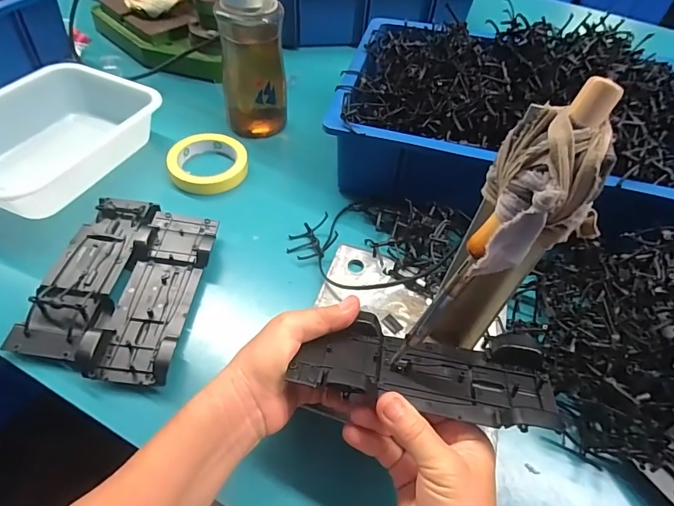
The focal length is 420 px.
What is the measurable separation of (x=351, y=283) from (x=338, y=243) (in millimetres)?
57

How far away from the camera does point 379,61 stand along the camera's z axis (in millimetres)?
585

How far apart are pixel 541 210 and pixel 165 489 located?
0.922 feet

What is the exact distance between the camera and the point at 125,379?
366 mm

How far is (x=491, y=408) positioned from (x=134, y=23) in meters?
0.804

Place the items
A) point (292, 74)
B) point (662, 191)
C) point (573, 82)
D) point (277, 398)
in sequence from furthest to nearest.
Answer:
point (292, 74)
point (573, 82)
point (662, 191)
point (277, 398)

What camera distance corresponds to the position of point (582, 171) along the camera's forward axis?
22.0cm

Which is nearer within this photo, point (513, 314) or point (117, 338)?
point (117, 338)

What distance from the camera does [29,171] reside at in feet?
1.874

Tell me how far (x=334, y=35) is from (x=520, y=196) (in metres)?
0.671

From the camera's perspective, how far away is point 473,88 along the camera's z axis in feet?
1.599

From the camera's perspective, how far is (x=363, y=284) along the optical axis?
18.18 inches

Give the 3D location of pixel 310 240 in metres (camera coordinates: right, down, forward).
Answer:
(-0.031, -0.015, 0.499)

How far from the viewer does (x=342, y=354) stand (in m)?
0.320

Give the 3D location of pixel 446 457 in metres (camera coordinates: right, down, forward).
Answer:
(0.070, 0.131, 0.270)

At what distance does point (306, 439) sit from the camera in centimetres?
35.4

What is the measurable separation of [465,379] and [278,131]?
466 millimetres

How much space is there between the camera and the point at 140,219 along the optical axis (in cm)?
46.9

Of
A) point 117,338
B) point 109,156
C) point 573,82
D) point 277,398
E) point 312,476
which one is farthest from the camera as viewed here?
point 109,156

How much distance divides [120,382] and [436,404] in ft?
0.880

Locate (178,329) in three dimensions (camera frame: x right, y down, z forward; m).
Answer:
(-0.151, 0.073, 0.401)

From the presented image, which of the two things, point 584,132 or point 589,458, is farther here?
point 589,458

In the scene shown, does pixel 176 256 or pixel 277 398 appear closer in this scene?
pixel 277 398
